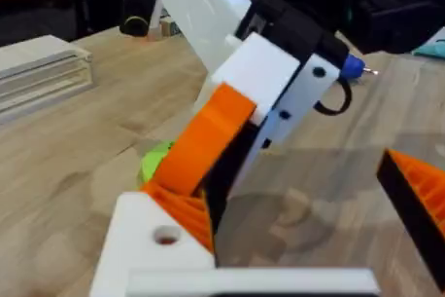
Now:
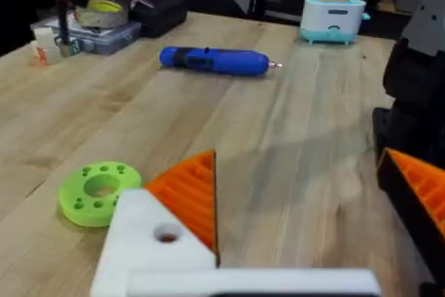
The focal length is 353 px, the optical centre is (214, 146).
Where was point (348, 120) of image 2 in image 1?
[443, 140]
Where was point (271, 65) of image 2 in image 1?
[366, 71]
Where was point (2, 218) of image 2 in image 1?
[95, 169]
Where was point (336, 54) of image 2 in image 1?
[440, 69]
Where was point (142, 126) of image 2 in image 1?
hidden
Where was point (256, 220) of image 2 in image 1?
[327, 220]
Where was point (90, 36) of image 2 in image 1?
hidden
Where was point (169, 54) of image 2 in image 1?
hidden
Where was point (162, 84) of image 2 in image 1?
hidden
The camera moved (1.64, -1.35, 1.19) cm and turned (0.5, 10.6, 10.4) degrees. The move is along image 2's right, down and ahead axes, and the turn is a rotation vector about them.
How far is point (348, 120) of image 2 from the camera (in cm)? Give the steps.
Same point in image 1: (443, 140)
Lens distortion: small
Corrected for the turn = (443, 140) rotated by (-0.5, -10.6, -10.4) degrees = (356, 112)
Parallax in x = 356 - 348 = 8 px, too small to triangulate
Estimated depth ≈ 55.5 cm
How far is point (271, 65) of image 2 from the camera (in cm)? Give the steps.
Same point in image 1: (366, 71)
Lens distortion: small
Corrected for the turn = (366, 71) rotated by (-0.5, -10.6, -10.4) degrees = (279, 59)
Parallax in x = 279 - 271 = 8 px, too small to triangulate
Estimated depth ≈ 68.4 cm
